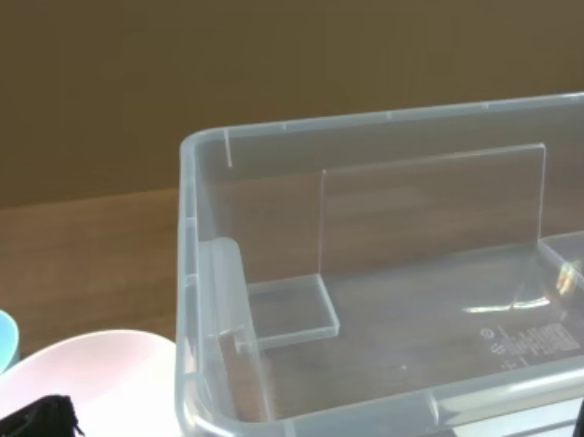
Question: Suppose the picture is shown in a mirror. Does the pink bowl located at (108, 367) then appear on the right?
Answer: yes

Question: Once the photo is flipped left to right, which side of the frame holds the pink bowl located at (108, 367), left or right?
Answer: right

